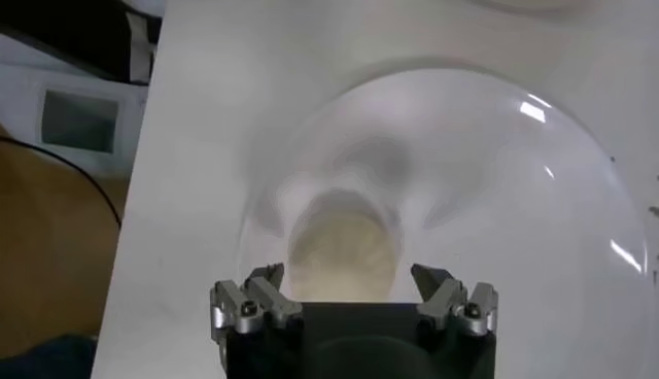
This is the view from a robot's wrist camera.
What distance is the bun @ column 341, row 252 from the camera at? Answer: Approximately 26.9 centimetres.
Depth to point column 443, row 260, please. Answer: Approximately 27.5 centimetres.
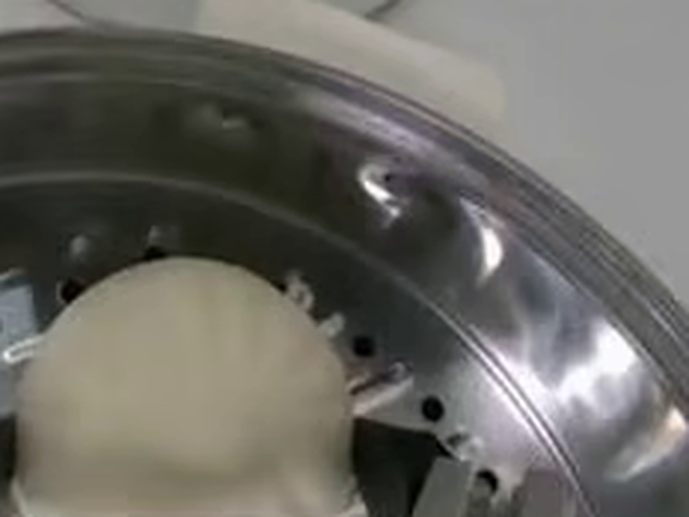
What distance is point column 57, row 150 from the camera at? Answer: Approximately 25.0 centimetres.
Depth to point column 461, row 25, please. Answer: Approximately 50.2 centimetres.
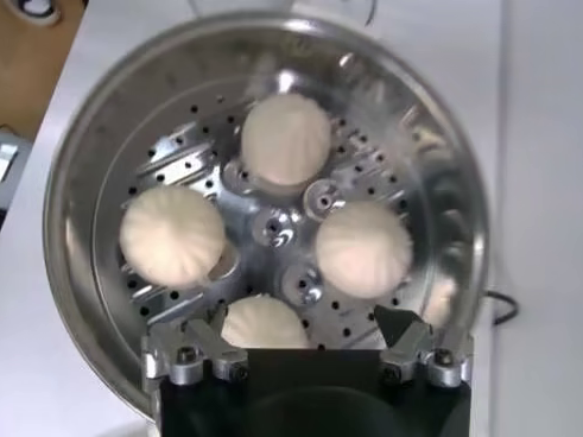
What distance is the steamer @ column 76, row 202 from the camera at? Answer: Approximately 26.1 centimetres.
Depth to point column 54, row 318, please. Answer: Approximately 41.3 centimetres.
